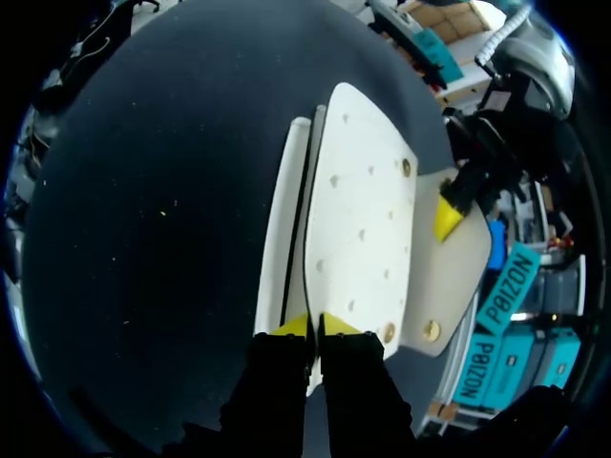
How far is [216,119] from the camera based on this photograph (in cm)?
12.0

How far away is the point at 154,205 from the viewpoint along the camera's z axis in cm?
9.6

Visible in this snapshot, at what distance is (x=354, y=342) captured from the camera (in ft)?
0.24

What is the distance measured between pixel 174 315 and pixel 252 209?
0.09 metres

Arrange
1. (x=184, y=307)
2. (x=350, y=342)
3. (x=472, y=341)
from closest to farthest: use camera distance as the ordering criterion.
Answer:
(x=350, y=342), (x=184, y=307), (x=472, y=341)

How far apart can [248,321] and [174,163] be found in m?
0.12

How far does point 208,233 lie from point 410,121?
377mm

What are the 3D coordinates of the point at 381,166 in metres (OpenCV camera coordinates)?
(0.052, -0.056, 0.148)

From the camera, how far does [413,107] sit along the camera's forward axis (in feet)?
1.08

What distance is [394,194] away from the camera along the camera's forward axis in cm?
16.1

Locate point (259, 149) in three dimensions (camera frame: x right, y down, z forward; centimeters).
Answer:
(-4.4, -6.7, 14.0)

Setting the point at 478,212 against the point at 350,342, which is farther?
the point at 478,212

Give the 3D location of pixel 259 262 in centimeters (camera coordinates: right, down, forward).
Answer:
(-3.9, 1.8, 13.6)

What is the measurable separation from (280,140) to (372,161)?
7.6 cm

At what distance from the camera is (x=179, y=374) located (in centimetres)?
9.1

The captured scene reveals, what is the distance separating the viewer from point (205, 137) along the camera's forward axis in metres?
0.12

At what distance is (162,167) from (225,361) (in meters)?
0.14

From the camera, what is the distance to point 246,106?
13.5 cm

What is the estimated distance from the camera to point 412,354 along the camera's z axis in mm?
252

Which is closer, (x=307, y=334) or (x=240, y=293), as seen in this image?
(x=307, y=334)

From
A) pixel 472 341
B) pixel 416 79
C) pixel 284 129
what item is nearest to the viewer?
pixel 284 129

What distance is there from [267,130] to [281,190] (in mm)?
53

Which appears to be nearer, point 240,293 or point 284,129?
point 240,293
